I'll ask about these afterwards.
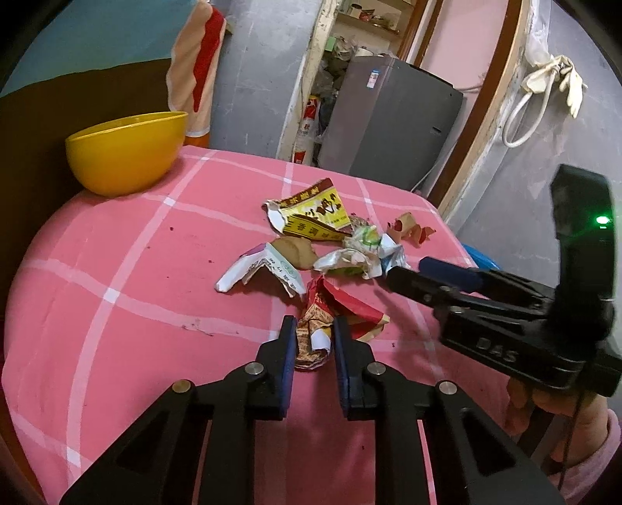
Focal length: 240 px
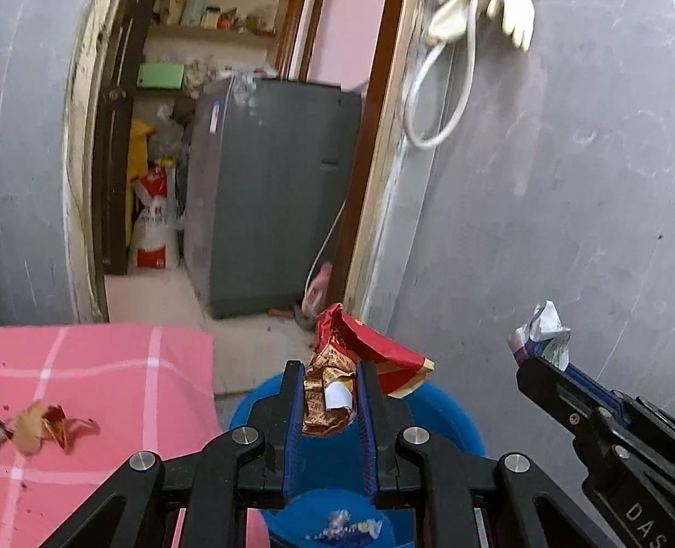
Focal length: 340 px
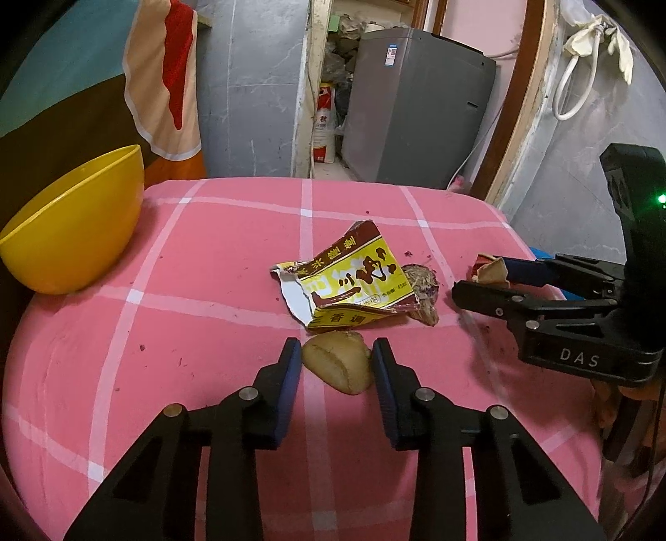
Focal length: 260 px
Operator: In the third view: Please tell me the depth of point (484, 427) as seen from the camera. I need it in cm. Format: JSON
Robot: {"estimate_cm": 6.1}
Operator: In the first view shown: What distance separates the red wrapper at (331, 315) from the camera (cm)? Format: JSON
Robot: {"estimate_cm": 11.4}
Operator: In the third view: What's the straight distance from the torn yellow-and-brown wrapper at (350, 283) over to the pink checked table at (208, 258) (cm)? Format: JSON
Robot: {"estimate_cm": 9.1}
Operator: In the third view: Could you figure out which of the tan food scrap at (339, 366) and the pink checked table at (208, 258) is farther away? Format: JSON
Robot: {"estimate": "pink checked table"}
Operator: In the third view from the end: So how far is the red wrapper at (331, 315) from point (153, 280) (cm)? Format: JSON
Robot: {"estimate_cm": 10.9}
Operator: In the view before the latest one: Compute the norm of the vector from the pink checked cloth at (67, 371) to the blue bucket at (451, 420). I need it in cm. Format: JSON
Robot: {"estimate_cm": 39.9}
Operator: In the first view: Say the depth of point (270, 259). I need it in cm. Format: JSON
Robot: {"estimate_cm": 13.6}
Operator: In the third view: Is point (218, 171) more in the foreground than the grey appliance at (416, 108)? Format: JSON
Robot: {"estimate": true}
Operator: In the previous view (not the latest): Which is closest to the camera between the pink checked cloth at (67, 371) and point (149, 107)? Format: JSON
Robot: {"estimate": "pink checked cloth at (67, 371)"}
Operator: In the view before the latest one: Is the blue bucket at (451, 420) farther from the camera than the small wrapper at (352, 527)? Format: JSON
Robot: {"estimate": false}
